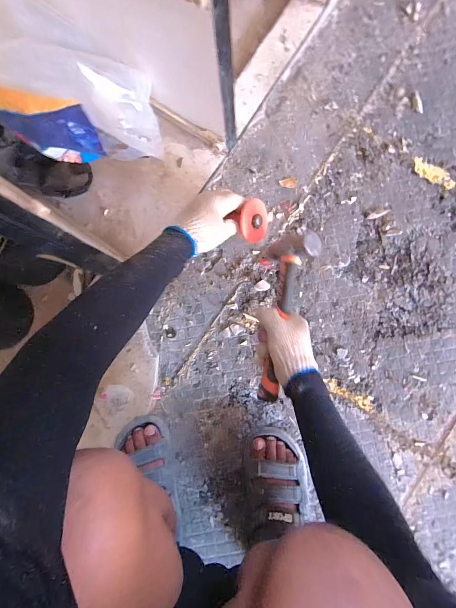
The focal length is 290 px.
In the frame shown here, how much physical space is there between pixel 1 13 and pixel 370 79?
0.691 m

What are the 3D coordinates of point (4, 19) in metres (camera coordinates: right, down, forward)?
(-0.323, -0.412, 0.425)

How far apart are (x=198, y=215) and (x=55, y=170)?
0.287 m

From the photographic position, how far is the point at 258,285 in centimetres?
62.0

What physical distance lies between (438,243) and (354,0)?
23.89 inches

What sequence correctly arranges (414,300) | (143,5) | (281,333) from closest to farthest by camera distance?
(281,333)
(143,5)
(414,300)

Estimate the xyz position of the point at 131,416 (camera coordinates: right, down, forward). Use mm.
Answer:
(-195, 226, 599)

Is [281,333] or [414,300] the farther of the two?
[414,300]

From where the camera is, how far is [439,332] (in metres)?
0.593

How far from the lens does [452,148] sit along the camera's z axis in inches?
24.41

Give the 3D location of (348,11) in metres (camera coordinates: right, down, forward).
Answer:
(0.282, -0.683, 0.670)

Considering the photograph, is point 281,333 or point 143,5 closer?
point 281,333

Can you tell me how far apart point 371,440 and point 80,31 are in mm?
909

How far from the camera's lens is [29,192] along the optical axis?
20.02 inches

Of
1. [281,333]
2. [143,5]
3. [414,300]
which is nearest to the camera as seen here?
[281,333]

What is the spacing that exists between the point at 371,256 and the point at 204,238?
370mm

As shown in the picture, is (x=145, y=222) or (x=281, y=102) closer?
(x=145, y=222)

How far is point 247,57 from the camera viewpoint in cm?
63.2

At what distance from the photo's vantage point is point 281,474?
0.541m

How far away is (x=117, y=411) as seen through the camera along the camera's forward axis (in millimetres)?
600

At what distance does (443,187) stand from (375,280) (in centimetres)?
25.0

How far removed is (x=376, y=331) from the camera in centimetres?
59.8

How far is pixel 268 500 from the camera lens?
0.533 m
